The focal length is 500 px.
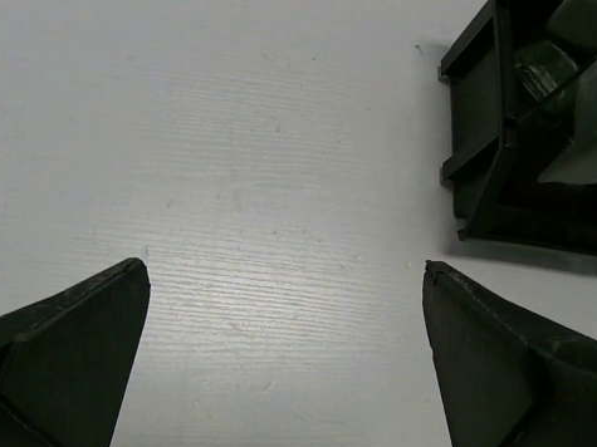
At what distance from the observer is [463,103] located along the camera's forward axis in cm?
35.9

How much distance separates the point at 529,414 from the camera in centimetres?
8.0

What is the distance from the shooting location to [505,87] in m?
0.30

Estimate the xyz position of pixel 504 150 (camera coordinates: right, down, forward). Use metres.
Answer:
(0.119, -0.042, 0.282)

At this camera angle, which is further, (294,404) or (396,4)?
(396,4)

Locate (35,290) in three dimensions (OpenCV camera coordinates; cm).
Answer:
(-14.7, 3.8, 27.6)

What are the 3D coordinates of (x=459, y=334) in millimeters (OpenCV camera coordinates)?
(37, 26, 115)

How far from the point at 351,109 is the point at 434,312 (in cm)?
24.6

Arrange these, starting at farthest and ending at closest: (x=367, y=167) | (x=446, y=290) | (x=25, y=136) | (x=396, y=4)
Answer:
1. (x=396, y=4)
2. (x=367, y=167)
3. (x=25, y=136)
4. (x=446, y=290)

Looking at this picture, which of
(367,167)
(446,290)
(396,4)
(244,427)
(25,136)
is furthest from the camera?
(396,4)

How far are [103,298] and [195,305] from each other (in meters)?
0.18

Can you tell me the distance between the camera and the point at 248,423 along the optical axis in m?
0.28

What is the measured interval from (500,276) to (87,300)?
29.9cm

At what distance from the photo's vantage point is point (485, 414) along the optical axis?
0.10m

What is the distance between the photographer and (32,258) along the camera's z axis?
0.28 metres

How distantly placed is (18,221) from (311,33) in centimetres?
24.0

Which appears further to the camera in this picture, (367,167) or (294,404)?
(367,167)

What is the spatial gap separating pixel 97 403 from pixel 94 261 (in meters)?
0.19

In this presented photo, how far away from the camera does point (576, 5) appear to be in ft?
0.98

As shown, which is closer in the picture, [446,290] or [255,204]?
[446,290]

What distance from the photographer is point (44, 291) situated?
0.28 m

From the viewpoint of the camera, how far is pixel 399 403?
29.8 cm

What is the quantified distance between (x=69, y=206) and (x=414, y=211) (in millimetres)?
222
